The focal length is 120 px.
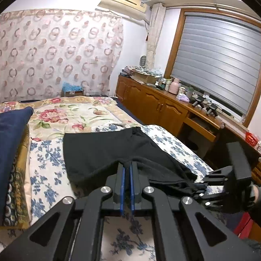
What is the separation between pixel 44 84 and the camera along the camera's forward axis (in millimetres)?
1468

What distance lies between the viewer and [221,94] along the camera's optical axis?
1261mm

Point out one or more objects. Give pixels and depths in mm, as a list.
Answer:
- blue-flowered bed sheet (49, 164): 239 mm
- wooden cabinet (161, 109): 1536 mm
- floral quilt (73, 114): 1003 mm
- black garment (105, 152): 296 mm

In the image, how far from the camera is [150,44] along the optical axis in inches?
70.49

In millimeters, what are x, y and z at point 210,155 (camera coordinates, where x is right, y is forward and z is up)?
(666, 855, -205)

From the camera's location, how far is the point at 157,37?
1.710 meters

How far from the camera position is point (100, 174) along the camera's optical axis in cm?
18.1

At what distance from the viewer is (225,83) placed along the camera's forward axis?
1.186m

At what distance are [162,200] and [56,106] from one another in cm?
126.3

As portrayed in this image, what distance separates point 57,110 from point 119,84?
147.4 centimetres

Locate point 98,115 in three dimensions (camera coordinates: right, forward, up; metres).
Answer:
(-0.292, 1.099, 0.139)

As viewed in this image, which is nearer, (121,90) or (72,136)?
(72,136)

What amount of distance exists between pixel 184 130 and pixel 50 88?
2039 millimetres

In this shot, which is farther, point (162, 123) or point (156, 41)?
point (156, 41)

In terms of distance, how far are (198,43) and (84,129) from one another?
1957 millimetres

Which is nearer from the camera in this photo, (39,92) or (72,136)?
(72,136)

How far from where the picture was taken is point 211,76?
1.319m

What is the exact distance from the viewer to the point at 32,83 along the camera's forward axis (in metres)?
1.320
